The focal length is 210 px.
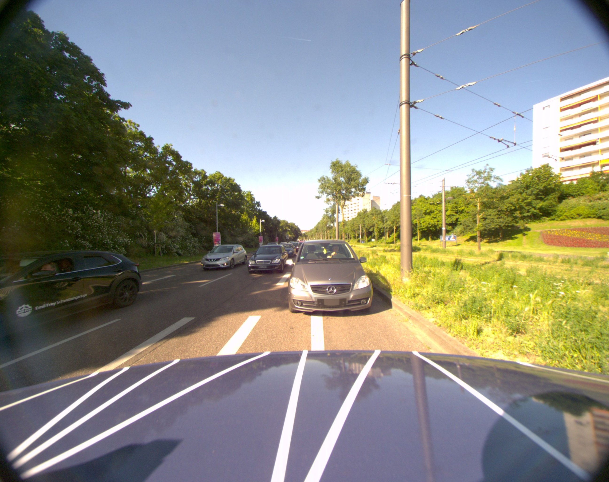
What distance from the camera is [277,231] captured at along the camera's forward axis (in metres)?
63.6

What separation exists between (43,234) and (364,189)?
2034 centimetres

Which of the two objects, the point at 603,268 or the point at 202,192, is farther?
the point at 202,192

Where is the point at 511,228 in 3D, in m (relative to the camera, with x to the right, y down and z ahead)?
(36.13, -2.54, 37.62)

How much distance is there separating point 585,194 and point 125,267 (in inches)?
2313

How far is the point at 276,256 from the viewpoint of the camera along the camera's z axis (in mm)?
11244

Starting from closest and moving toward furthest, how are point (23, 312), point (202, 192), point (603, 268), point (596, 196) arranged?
point (23, 312) → point (603, 268) → point (202, 192) → point (596, 196)

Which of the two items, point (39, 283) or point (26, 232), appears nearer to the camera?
point (39, 283)

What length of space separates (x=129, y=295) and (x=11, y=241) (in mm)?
12100

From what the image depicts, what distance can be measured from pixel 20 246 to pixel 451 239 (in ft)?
164

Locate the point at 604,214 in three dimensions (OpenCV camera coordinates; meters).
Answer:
(42.75, -4.15, 30.59)

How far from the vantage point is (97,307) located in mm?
4817

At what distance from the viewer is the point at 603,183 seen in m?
35.7

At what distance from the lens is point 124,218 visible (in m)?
18.6

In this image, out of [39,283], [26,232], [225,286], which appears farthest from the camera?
[26,232]

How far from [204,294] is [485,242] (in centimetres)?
4451

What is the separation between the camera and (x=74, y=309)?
437 cm

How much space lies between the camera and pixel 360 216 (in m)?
58.3

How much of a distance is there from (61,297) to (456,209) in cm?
5647

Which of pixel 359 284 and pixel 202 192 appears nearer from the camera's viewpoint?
pixel 359 284

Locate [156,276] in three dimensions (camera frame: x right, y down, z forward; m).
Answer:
(-8.29, 1.82, 11.91)

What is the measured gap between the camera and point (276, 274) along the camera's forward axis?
36.4ft

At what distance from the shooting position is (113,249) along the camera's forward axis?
14.9 m
